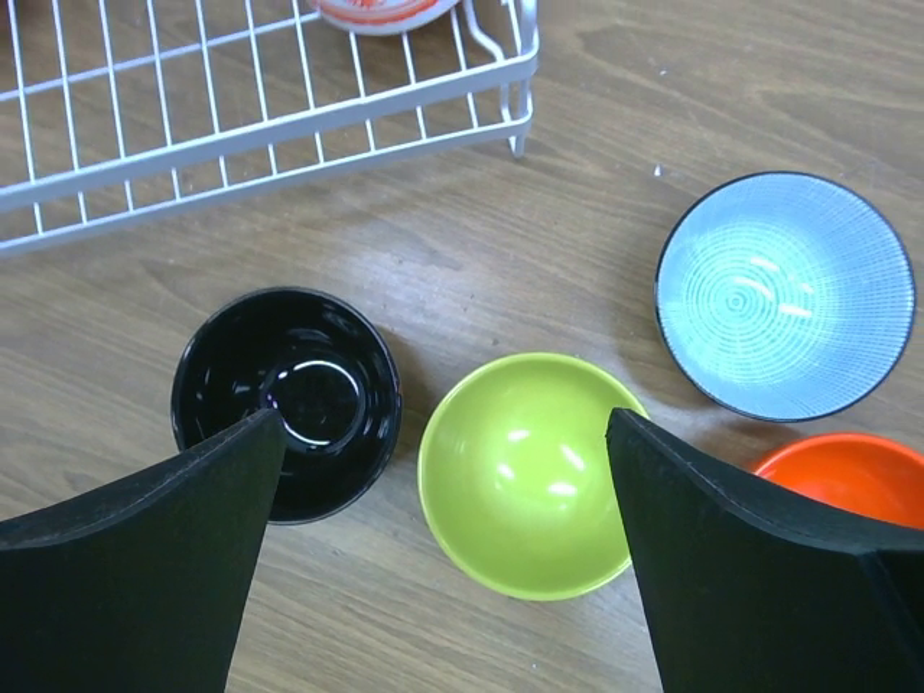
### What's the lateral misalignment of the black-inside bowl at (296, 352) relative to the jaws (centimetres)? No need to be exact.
About 9 centimetres left.

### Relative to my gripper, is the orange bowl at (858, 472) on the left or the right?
Right, as far as I can tell.

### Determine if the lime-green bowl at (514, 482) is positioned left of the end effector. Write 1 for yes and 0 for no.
0

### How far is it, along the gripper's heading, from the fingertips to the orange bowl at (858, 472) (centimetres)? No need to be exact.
4 centimetres ahead.

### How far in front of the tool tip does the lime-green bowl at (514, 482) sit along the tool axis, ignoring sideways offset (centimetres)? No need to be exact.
Roughly 5 centimetres ahead of the tips.

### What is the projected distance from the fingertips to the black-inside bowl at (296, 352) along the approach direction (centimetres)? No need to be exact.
12 centimetres from the fingertips.

